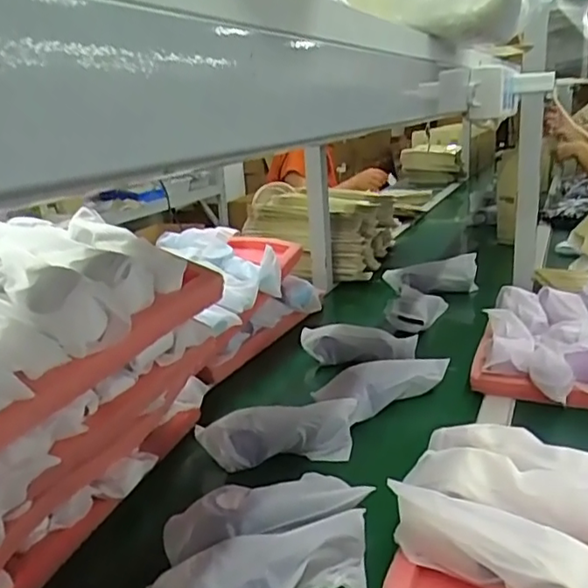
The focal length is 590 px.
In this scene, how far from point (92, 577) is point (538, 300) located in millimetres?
804

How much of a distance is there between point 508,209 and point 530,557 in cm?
154.4

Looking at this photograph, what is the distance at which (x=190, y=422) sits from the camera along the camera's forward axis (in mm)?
821

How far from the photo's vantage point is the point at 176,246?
3.960 ft

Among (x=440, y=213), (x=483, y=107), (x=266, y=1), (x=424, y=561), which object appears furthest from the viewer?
(x=440, y=213)

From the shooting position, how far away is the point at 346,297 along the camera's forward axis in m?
1.41

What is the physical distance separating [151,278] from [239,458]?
254 mm

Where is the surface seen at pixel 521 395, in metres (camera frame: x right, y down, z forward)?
(0.321, 0.142, 0.835)

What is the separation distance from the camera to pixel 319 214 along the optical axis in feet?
4.24

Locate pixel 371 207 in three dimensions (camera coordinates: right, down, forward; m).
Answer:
(0.202, -0.225, 1.540)

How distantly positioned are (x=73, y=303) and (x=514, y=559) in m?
0.43

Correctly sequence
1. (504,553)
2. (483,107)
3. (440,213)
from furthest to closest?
(440,213) → (483,107) → (504,553)

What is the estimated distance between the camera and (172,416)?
80.4 cm

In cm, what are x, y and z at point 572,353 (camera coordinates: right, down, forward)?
(37.5, 8.1, 79.6)

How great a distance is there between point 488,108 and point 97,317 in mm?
441

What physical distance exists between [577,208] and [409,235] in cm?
58.0

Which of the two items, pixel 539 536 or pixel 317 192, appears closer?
pixel 539 536

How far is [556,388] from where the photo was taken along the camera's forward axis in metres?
0.80

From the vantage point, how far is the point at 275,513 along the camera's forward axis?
573mm

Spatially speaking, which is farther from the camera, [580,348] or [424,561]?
[580,348]

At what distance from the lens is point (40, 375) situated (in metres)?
0.51

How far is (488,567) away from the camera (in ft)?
1.54
